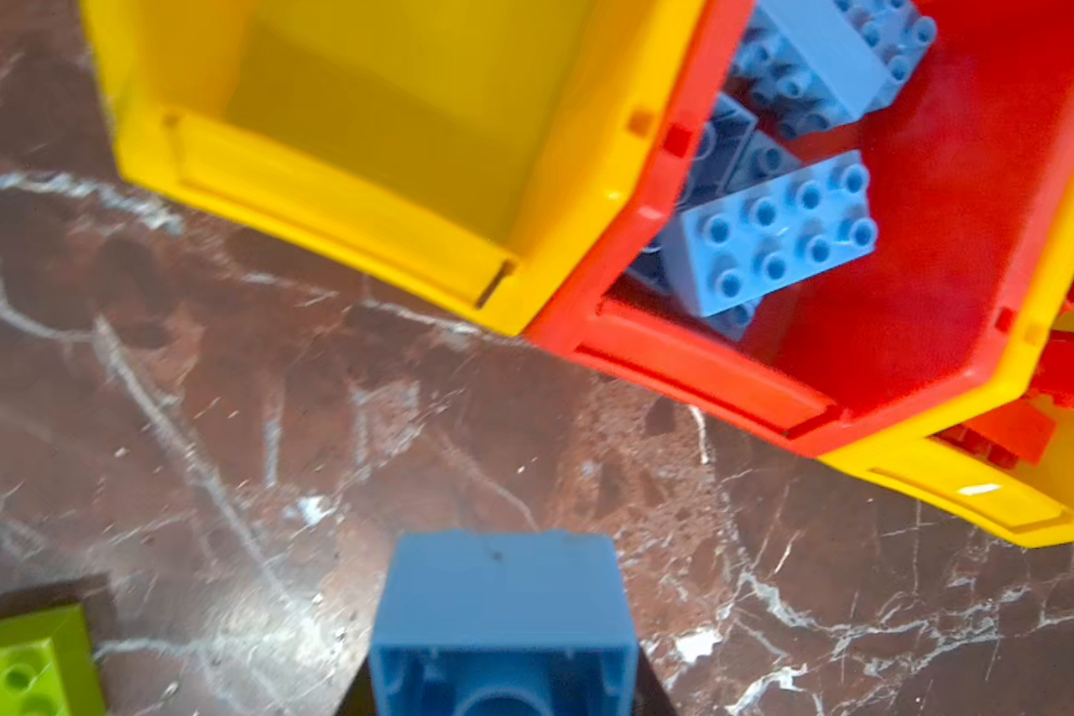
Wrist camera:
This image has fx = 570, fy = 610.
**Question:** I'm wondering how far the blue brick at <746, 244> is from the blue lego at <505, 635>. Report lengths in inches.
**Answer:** 5.8in

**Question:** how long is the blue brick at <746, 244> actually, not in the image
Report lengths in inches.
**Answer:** 2.7in

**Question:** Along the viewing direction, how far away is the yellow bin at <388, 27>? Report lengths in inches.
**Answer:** 7.4in

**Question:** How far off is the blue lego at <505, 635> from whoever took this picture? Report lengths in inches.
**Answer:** 2.7in

